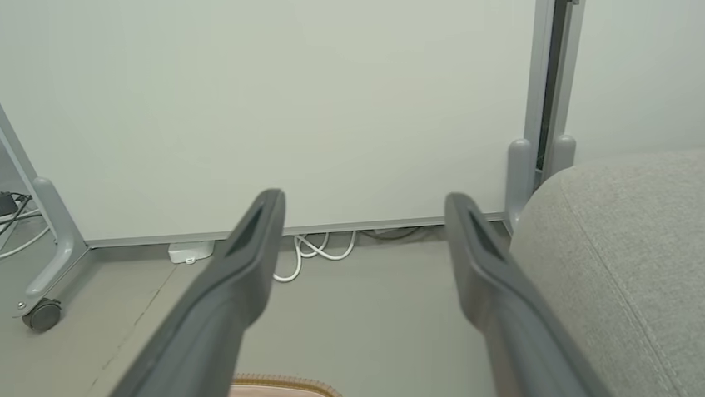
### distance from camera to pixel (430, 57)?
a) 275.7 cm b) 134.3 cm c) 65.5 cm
c

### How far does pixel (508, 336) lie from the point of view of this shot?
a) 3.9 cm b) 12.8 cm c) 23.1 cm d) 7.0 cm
d

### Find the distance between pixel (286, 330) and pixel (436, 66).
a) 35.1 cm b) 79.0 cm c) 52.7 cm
c

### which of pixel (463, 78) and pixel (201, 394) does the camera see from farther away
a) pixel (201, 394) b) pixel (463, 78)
b

